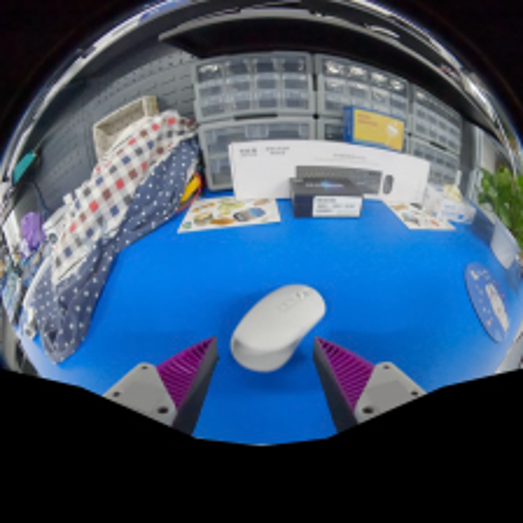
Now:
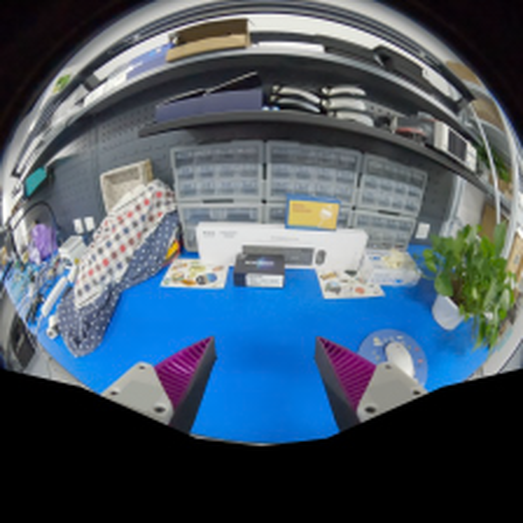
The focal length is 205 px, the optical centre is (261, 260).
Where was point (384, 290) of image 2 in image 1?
[453, 225]
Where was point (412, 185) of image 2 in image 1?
[451, 123]
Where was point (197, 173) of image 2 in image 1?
[226, 85]
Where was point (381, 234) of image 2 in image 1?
[433, 169]
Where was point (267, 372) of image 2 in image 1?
[397, 331]
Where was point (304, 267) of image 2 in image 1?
[371, 196]
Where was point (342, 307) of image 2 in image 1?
[430, 238]
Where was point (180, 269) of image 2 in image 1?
[206, 210]
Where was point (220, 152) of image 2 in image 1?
[258, 62]
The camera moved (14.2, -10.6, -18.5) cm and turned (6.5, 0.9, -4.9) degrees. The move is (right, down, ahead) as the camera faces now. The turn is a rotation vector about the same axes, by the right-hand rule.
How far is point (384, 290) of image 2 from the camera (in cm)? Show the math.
Same point in image 1: (453, 225)
Lens distortion: too large to triangulate
Depth by eye ≈ 56.2 cm
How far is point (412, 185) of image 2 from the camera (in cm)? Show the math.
Same point in image 1: (451, 123)
Lens distortion: too large to triangulate
Depth by eye ≈ 51.6 cm
